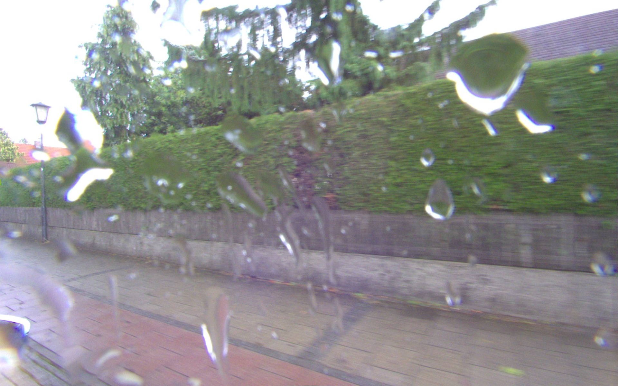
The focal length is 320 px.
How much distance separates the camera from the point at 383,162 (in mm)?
4051

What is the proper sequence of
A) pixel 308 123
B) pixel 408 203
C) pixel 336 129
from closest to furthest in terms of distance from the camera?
pixel 408 203 < pixel 336 129 < pixel 308 123

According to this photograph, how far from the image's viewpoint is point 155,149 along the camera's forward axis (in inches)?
257

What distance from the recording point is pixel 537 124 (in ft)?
10.5

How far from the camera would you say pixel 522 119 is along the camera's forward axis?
3270 mm

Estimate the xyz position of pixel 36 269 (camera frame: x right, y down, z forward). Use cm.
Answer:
(-530, 131, 613)

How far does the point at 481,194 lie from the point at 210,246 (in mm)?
4403

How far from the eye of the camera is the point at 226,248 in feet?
18.1

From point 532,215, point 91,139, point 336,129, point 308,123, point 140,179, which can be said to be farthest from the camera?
point 91,139

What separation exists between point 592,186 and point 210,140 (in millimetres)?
5294

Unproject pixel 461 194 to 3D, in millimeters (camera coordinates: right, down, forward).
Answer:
(1740, -48, 3617)

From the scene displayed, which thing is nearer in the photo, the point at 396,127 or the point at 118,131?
the point at 396,127

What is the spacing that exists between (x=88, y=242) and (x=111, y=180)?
2115mm

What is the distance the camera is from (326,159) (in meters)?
4.46

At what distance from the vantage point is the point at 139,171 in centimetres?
682

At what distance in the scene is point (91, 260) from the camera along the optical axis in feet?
22.4

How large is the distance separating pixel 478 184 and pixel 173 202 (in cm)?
538

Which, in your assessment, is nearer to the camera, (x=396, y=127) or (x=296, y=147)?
(x=396, y=127)

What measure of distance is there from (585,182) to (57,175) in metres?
12.1

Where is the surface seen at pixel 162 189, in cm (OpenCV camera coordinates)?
(-299, -17, 644)

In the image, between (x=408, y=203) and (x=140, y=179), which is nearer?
(x=408, y=203)

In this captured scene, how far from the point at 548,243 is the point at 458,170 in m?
1.13

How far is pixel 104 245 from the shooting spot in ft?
25.9
